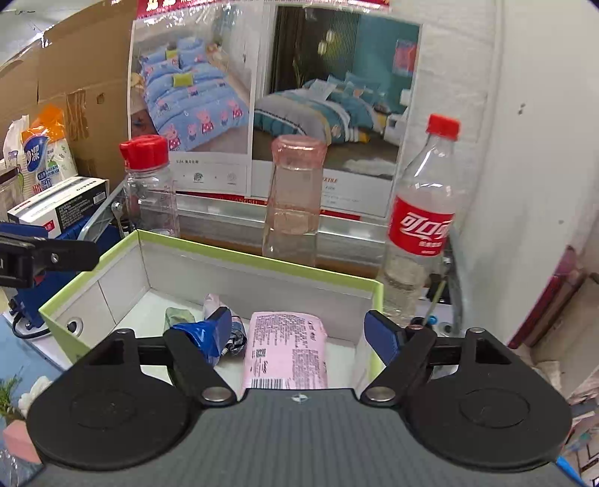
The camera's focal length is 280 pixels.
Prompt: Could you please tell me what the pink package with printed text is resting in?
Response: The white box with green edges

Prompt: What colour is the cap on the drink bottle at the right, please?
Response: Red

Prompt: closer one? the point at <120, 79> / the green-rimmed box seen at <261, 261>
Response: green-rimmed box seen at <261, 261>

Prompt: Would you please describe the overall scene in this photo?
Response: A gripper reaches toward an open box holding a few small packaged items. Behind the box stand several clear containers, including a labelled drink bottle, in front of printed pictures of beds. A cardboard box and other packaged goods are on the left, beside a pale wall.

